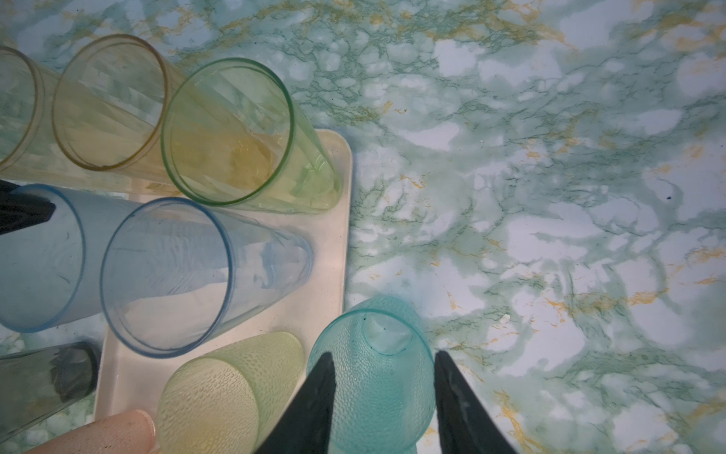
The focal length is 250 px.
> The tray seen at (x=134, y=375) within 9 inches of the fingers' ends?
No.
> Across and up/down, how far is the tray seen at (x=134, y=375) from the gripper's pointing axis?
Left by 10.9 inches / down by 7.3 inches.
